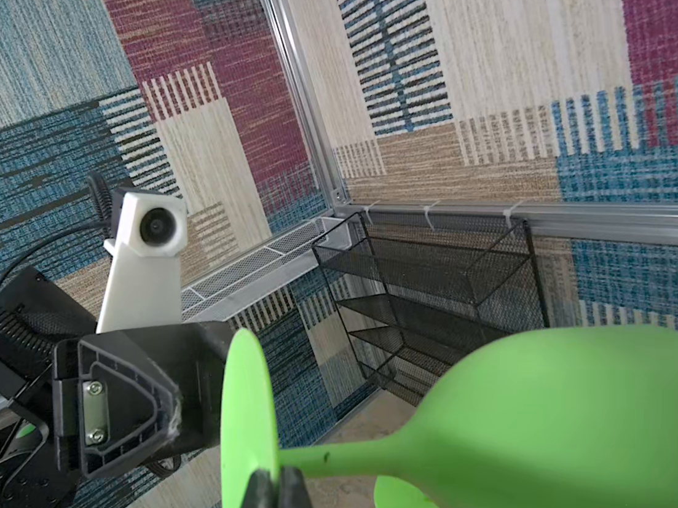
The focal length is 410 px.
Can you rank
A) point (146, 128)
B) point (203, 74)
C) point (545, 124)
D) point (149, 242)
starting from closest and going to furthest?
point (149, 242), point (545, 124), point (146, 128), point (203, 74)

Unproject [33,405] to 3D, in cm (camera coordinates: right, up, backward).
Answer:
(-21.1, -9.8, -25.5)

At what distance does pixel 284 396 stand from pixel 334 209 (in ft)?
1.249

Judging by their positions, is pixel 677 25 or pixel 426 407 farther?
pixel 677 25

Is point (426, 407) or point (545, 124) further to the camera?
point (545, 124)

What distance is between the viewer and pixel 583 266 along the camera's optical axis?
1.929 ft

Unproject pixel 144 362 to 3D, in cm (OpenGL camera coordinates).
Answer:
(-9.0, -4.7, -17.9)

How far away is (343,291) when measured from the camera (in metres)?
0.939

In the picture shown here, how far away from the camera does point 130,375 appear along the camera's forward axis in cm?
18.1

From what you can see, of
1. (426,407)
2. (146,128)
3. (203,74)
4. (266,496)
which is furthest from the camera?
(203,74)

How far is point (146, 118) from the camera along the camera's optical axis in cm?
64.9

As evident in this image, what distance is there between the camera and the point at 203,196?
0.723 meters

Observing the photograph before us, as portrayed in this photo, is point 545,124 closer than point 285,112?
Yes

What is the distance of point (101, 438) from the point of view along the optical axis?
0.186 m

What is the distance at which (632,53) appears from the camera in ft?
1.461

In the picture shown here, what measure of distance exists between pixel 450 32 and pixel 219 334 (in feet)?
1.624

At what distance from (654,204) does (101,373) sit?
51.8 centimetres

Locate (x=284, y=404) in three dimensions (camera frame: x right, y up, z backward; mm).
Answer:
(-121, -298, -867)

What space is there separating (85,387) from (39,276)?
0.392ft

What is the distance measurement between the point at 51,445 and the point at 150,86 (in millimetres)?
565

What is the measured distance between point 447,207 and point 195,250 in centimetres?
42.5

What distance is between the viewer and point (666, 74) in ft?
1.430

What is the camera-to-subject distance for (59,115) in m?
0.570
